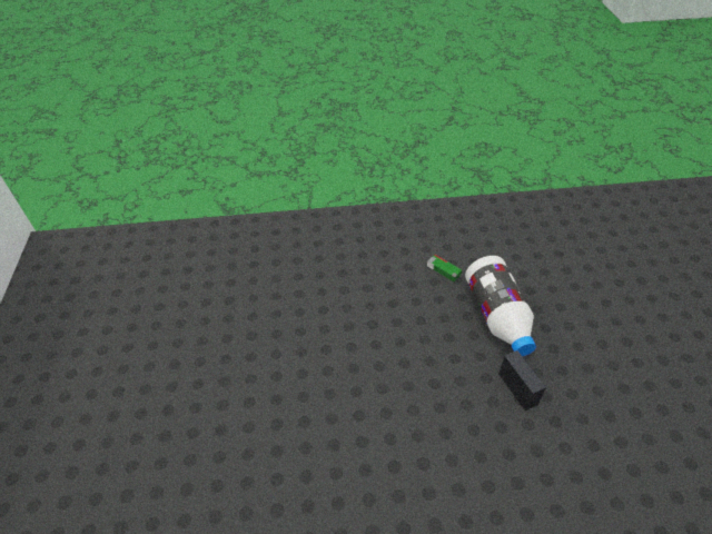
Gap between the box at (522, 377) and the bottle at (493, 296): 0.7 cm
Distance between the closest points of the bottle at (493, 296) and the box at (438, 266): 1.9 cm
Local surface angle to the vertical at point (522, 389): 1°
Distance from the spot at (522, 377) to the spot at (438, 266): 24.3 cm
